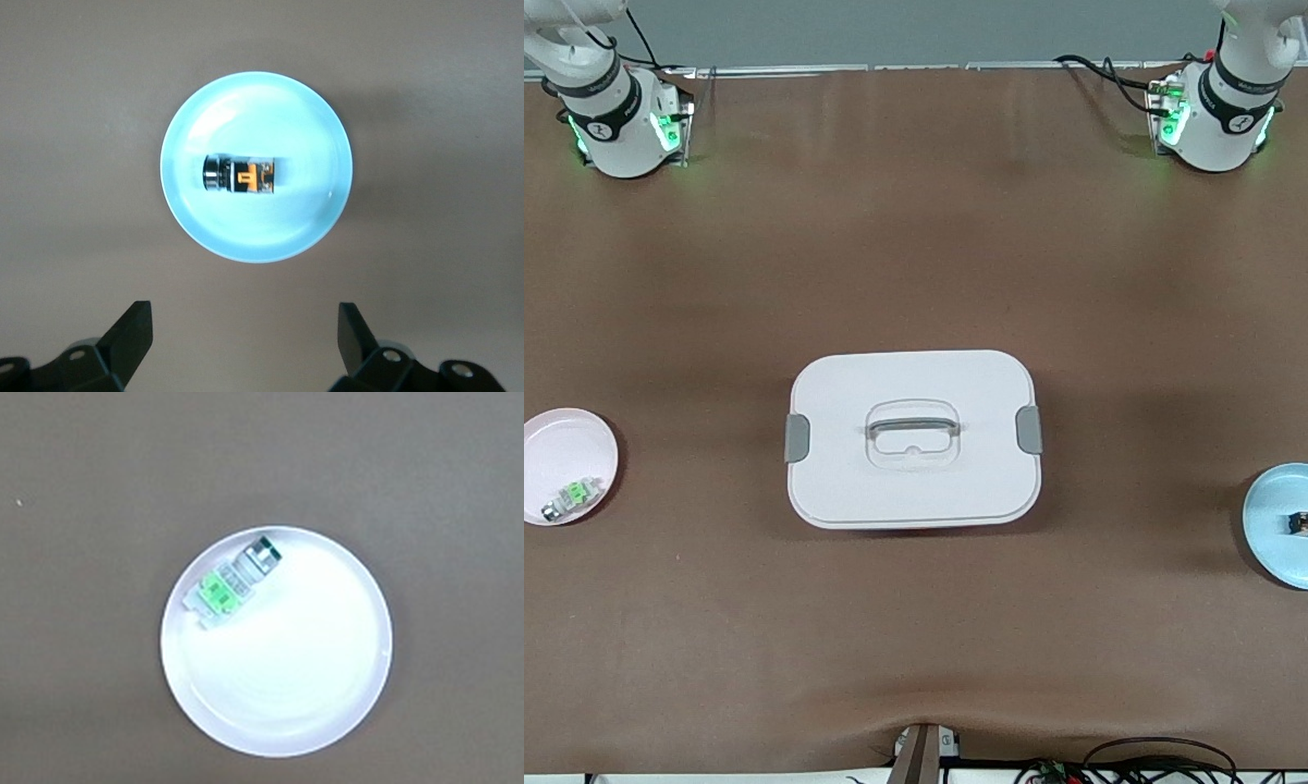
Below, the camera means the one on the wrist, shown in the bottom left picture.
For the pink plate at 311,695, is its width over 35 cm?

no

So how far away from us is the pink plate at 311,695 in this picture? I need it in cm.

approx. 64.3 cm

